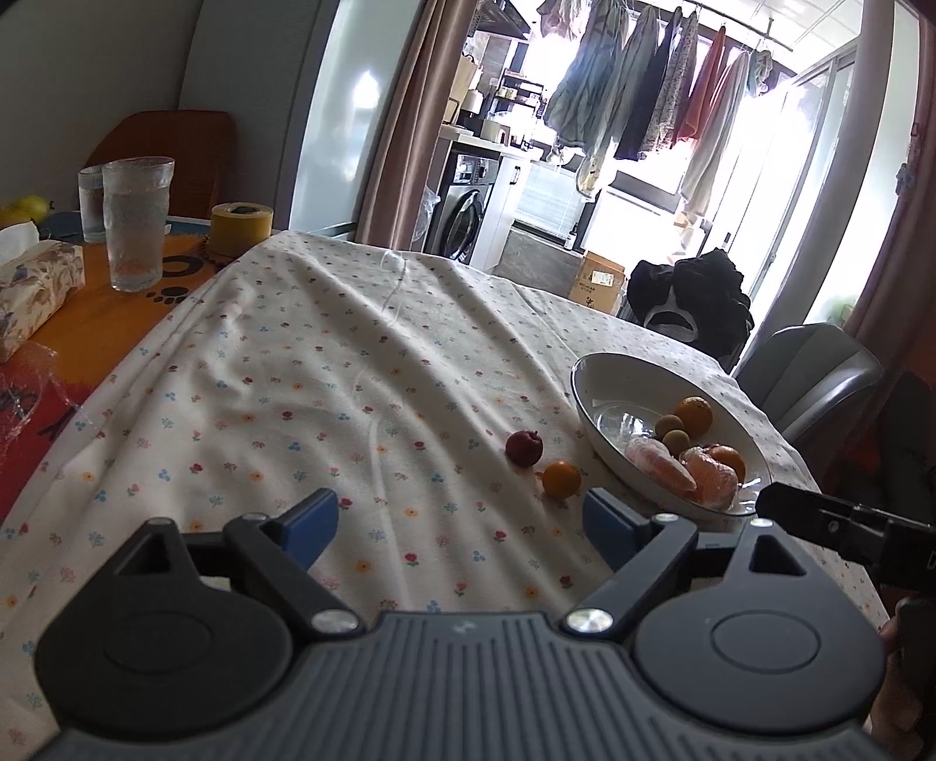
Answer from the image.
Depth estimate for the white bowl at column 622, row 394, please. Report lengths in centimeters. ~39.3 cm.
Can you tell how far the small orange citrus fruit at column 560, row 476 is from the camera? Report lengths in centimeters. ~26.9 cm.
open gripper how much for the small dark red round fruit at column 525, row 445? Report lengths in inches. ~1.0 in.
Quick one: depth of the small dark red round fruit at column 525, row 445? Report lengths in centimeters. ~28.7 cm.
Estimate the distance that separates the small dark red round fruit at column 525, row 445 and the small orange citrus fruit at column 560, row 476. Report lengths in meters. ~0.033 m.
